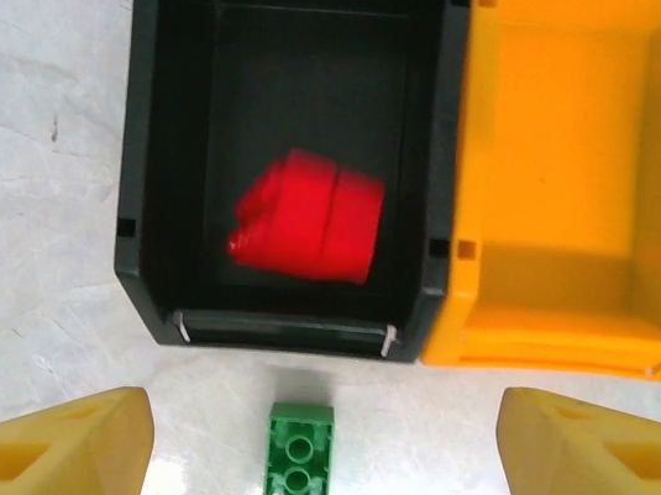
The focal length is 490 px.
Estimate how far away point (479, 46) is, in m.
0.17
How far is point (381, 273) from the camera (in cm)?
24.6
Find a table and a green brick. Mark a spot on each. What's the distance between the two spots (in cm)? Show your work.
Table: pixel (33, 180), depth: about 25.3 cm
Green brick: pixel (300, 465), depth: about 23.6 cm
Offset across the image: about 20.0 cm
Depth offset = 25.3 - 23.6 = 1.7 cm
Distance = sqrt(offset across the image^2 + depth offset^2) = sqrt(20.0^2 + 1.7^2) = 20.1 cm
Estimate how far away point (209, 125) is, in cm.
24.6
